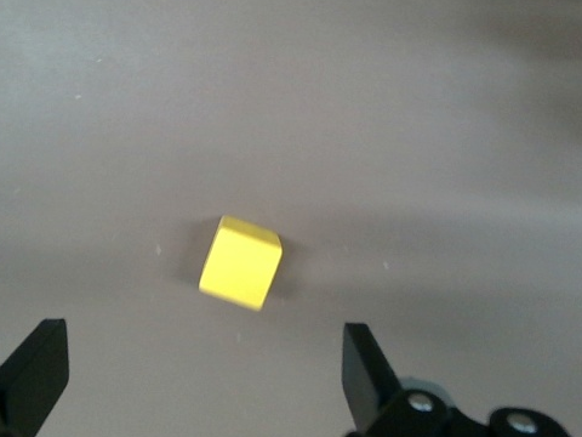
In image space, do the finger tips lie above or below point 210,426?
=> In the picture, the finger tips are above point 210,426.
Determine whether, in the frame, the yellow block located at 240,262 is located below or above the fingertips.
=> In the frame, the yellow block located at 240,262 is above the fingertips.
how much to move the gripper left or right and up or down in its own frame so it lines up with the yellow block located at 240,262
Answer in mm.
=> It's 12 mm right and 35 mm down in the gripper's frame.
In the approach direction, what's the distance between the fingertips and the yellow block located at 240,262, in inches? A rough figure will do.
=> Approx. 7 in.
